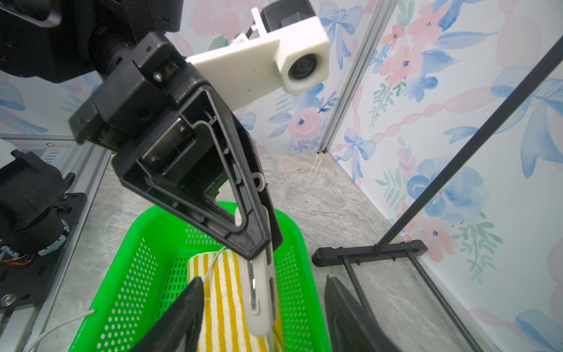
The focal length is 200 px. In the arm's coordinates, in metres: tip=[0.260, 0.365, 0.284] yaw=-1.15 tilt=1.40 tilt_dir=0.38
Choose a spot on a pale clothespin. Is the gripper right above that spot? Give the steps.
Pale clothespin: pixel (262, 300)
Going straight down, the gripper lands at: (270, 288)
Offset right in the picture ≈ -0.003 m
Offset up in the picture ≈ -0.004 m
Picture right, in the arm's axes = (cos(yaw), sin(yaw)) = (cos(-1.15), sin(-1.15)) = (0.408, -0.913)
Picture up, in the arm's axes = (-sin(yaw), cos(yaw)) = (0.913, 0.408)
Move = offset right * picture right + offset up * picture up = -0.003 * (0.408, -0.913) + (-0.004) * (0.913, 0.408) = (-0.005, 0.001) m
Goal = tip + move = (0.260, 0.365) + (-0.005, 0.001) = (0.255, 0.366) m
Distance to move = sqrt((-0.005)^2 + 0.001^2) = 0.005 m
Lined up (within 0.02 m)? 0.005 < 0.02, so yes
